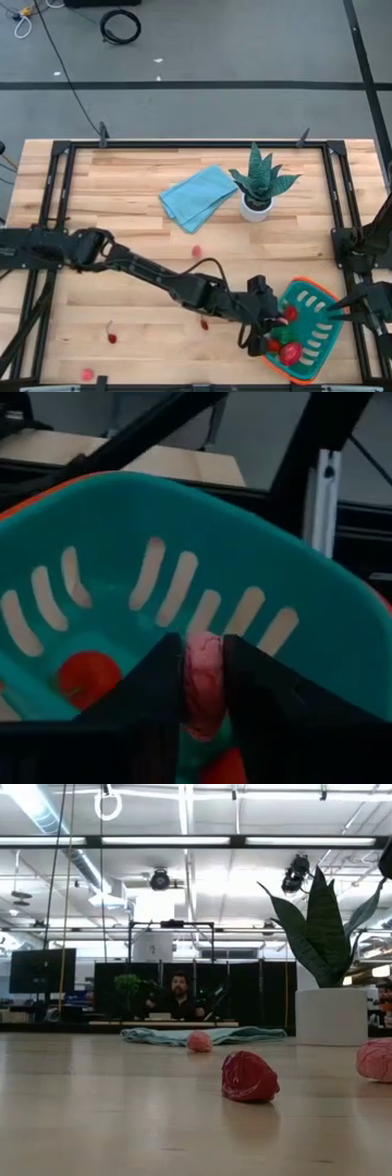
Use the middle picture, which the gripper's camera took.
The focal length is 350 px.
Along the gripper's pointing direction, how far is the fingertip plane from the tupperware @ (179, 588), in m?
Estimated 0.156m.
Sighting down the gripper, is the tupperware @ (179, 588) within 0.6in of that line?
no
